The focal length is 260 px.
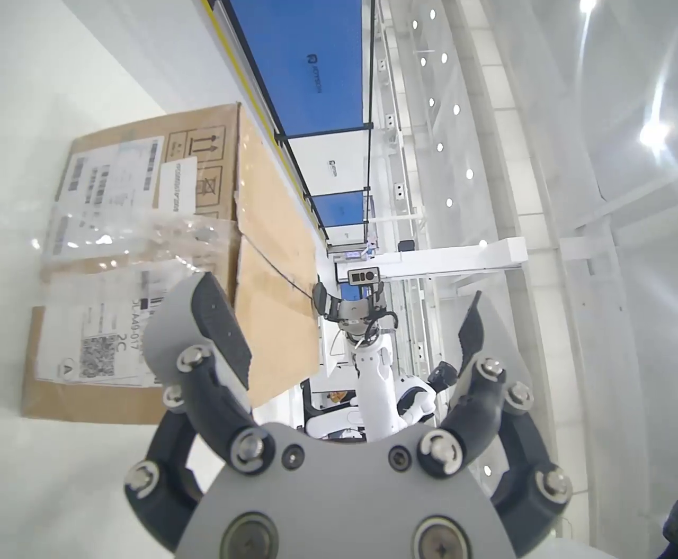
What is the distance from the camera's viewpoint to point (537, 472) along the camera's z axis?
6.2 cm

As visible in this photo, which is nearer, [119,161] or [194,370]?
[194,370]

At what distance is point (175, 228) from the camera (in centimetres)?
17.0

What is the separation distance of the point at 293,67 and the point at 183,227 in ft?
8.888

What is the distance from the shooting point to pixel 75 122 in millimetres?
208

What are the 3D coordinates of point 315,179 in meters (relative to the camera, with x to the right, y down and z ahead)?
(-0.451, -1.497, 3.769)

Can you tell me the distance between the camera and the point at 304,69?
216.2cm

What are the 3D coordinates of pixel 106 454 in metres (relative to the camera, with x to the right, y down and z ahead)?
(-0.225, 0.165, 0.218)

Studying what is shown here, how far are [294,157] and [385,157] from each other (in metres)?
3.934

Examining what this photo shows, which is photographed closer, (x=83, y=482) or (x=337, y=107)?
(x=83, y=482)

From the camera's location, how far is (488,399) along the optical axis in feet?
0.232

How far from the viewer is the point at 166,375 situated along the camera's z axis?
0.076m

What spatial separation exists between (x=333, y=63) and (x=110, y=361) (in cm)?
275.2

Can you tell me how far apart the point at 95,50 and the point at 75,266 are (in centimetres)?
23.5

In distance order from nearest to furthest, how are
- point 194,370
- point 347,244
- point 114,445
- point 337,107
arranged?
point 194,370
point 114,445
point 337,107
point 347,244

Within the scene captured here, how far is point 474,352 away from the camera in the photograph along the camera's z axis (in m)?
0.097

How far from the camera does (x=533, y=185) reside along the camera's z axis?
459.4cm

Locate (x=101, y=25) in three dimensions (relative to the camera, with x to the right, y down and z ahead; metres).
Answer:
(-0.927, -0.960, 0.820)

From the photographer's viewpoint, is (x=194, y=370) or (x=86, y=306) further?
(x=86, y=306)

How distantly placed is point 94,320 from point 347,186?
4.132m

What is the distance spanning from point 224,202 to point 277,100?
2.922m

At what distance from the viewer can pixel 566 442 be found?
4183 millimetres

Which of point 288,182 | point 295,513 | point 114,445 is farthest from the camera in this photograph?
point 288,182
